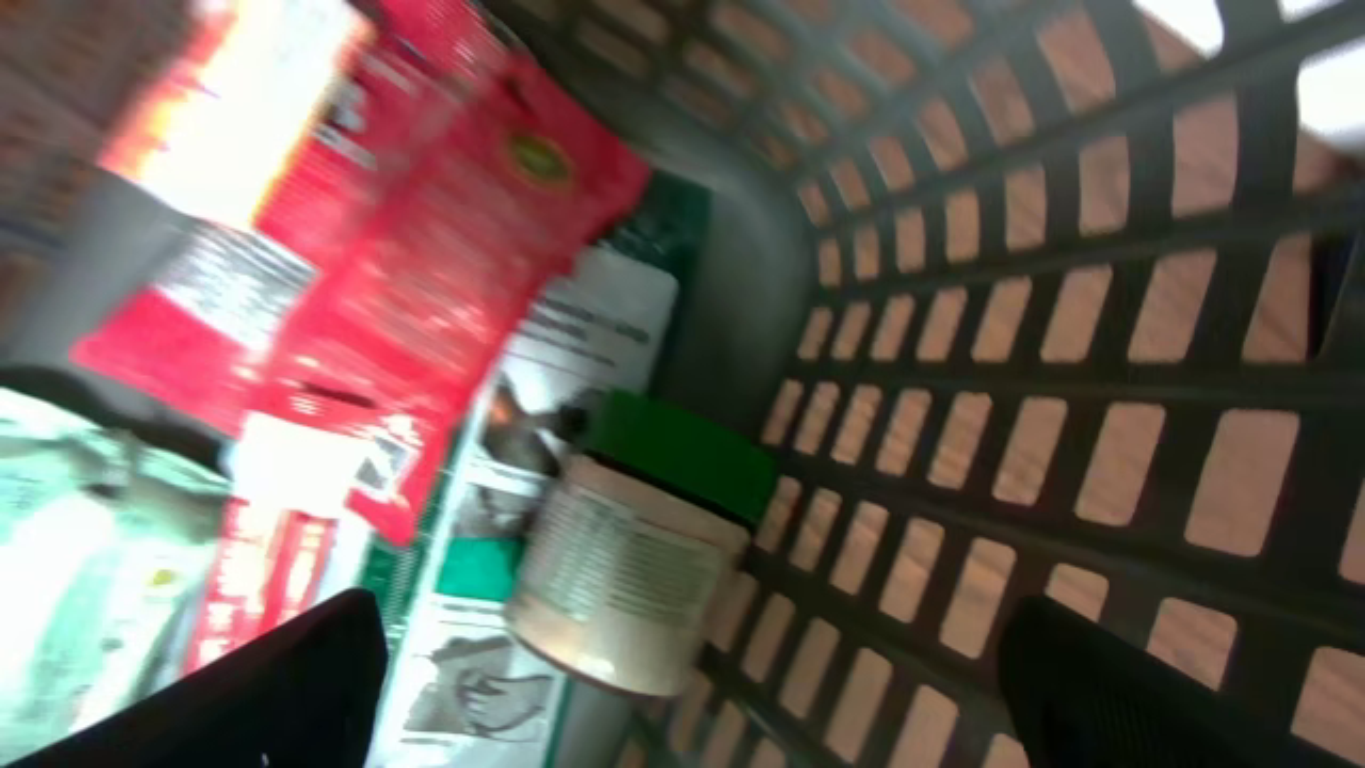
Is the jar skinnier than 30 millimetres?
Nope.
Is the green cap at pixel (662, 440) too wide to fit in the gripper, which opens to 10 millimetres?
Yep.
If the jar at pixel (655, 504) had to go to where the green cap at pixel (662, 440) is, what would the move be in the camera's left/right, up/down and forward/back directions?
2 millimetres to the right, 19 millimetres up, 8 millimetres forward.
